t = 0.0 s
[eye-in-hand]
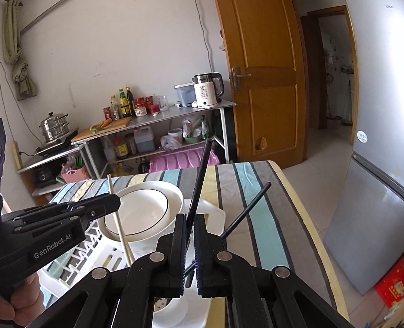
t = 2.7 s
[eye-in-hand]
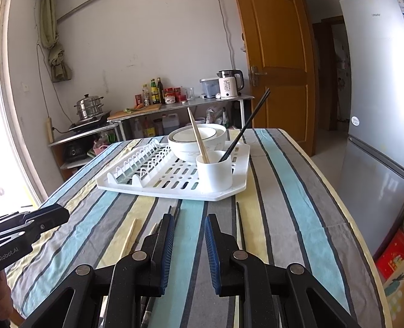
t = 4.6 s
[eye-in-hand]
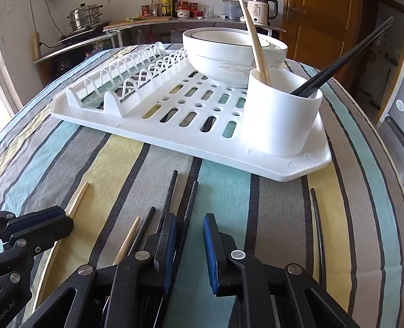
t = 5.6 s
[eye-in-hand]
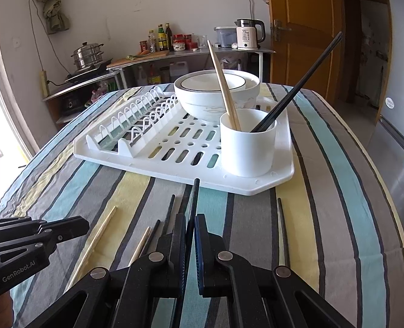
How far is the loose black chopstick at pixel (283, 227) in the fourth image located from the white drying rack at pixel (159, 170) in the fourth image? About 0.17 metres.
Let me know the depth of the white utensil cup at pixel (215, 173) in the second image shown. About 0.34 metres.
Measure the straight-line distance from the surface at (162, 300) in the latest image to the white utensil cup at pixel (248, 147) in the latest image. About 0.17 metres.
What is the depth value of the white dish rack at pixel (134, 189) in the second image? About 0.40 metres.
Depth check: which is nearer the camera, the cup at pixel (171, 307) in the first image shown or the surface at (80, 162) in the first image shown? The cup at pixel (171, 307) in the first image shown.
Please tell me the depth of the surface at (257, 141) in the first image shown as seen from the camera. About 1.57 metres.
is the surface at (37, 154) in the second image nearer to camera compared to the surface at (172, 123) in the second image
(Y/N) Y.
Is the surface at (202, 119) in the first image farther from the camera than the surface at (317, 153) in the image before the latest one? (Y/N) Y.
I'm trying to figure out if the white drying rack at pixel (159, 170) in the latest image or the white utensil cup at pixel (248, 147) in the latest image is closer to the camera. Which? The white utensil cup.
